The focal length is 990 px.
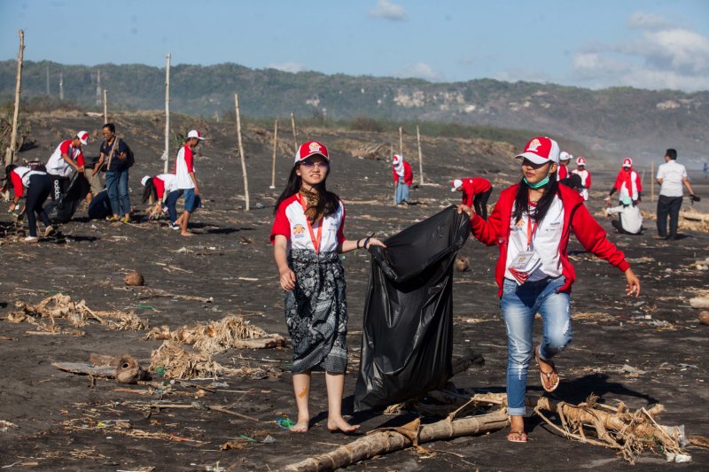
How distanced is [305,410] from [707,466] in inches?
94.5

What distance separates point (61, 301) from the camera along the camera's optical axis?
10.2m

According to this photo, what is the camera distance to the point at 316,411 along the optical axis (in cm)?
692

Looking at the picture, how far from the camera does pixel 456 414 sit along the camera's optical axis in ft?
21.8

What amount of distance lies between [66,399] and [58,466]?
1611mm

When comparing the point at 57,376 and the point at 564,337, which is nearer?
the point at 564,337

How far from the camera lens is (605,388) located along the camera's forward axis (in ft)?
25.6

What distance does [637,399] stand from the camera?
7430 millimetres

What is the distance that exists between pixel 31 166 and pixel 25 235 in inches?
55.9

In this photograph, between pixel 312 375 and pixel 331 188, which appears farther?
pixel 331 188

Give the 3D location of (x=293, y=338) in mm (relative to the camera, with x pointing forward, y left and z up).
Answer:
(6285, 383, -649)

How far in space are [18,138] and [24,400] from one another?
2757cm

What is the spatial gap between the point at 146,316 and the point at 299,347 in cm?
490

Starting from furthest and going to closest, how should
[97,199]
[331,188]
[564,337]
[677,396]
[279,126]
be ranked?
[279,126] → [331,188] → [97,199] → [677,396] → [564,337]

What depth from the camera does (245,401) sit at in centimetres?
716

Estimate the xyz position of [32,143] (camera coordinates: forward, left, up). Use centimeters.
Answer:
(3394, 1099, 317)

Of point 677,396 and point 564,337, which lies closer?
point 564,337

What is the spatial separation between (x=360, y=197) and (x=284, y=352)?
67.3 feet

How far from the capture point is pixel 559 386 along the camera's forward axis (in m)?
7.88

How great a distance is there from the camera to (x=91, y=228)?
17766mm

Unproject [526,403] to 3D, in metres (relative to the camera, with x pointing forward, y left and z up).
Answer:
(6.73, -1.17, -1.13)

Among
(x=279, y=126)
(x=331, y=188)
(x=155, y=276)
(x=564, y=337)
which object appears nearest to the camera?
(x=564, y=337)

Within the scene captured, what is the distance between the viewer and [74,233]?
17.1 meters
